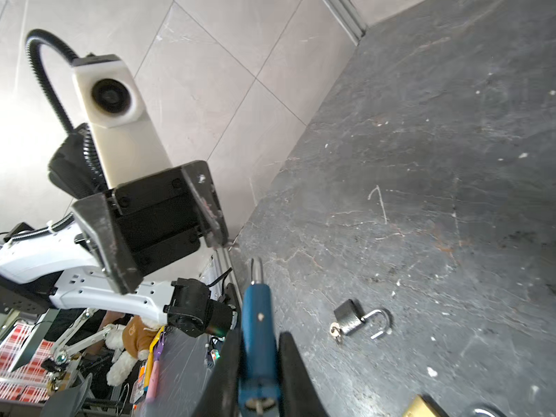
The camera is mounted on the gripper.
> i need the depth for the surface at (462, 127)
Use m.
approximately 0.316 meters
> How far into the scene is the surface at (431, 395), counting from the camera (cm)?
approximately 22.1 centimeters
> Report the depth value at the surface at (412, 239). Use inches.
approximately 11.8 inches
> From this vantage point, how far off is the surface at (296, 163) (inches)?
approximately 24.4 inches
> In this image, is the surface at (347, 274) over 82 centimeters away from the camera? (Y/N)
N
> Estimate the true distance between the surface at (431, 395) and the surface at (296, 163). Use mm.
approximately 490 millimeters
